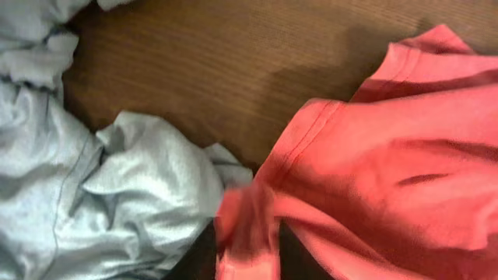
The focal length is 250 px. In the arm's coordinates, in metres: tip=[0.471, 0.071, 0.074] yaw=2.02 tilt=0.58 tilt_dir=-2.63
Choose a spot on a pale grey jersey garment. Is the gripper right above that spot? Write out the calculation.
Pale grey jersey garment: pixel (111, 194)
Where the gripper would land: (253, 204)
Gap right in the picture ≈ -0.094 m
Gap up in the picture ≈ 0.007 m
Picture right, in the arm's axes = (cos(yaw), sin(yaw)) = (cos(2.02), sin(2.02)) = (-0.434, 0.901)
Picture up, in the arm's axes = (-sin(yaw), cos(yaw)) = (-0.901, -0.434)
Move = gap right × picture right + gap up × picture up = -0.094 × (-0.434, 0.901) + 0.007 × (-0.901, -0.434) = (0.034, -0.088) m
Target = tip + move = (0.471, 0.071) + (0.034, -0.088) = (0.505, -0.017) m
Distance to move = √(0.034² + (-0.088)²) = 0.094 m
Lined up (within 0.02 m)? 0.094 ≥ 0.02, so no
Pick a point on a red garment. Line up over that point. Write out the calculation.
Red garment: pixel (376, 180)
Where the gripper would land: (253, 204)
Gap right in the picture ≈ 0.082 m
Gap up in the picture ≈ 0.017 m
Picture right, in the arm's axes = (cos(yaw), sin(yaw)) = (cos(2.02), sin(2.02)) = (-0.434, 0.901)
Picture up, in the arm's axes = (-sin(yaw), cos(yaw)) = (-0.901, -0.434)
Move = gap right × picture right + gap up × picture up = 0.082 × (-0.434, 0.901) + 0.017 × (-0.901, -0.434) = (-0.051, 0.067) m
Target = tip + move = (0.471, 0.071) + (-0.051, 0.067) = (0.420, 0.138) m
Distance to move = √((-0.051)² + 0.067²) = 0.084 m
Lined up to begin with (within 0.02 m)? 0.084 ≥ 0.02, so no
